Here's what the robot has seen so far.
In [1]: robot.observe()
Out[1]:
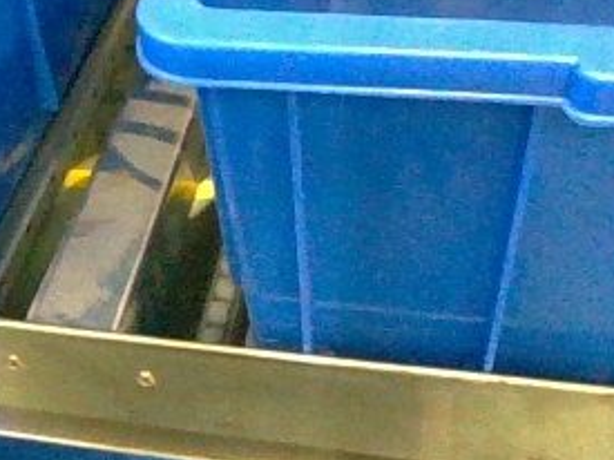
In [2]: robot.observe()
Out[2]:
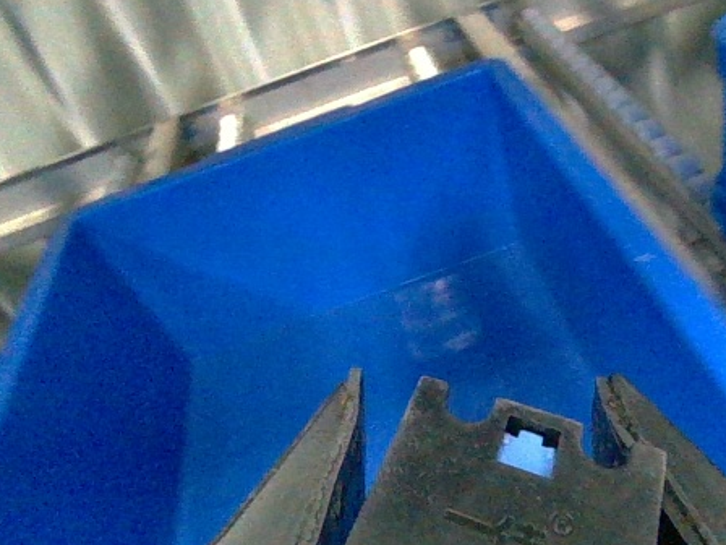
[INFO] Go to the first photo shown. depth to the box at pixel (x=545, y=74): 0.213 meters
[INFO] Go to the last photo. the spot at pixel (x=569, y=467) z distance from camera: 0.074 meters
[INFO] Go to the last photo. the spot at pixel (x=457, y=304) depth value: 0.558 meters
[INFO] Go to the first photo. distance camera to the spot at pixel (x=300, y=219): 0.282 meters
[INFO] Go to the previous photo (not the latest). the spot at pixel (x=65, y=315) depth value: 0.355 meters
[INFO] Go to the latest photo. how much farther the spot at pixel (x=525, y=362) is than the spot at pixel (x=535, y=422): 0.407 meters
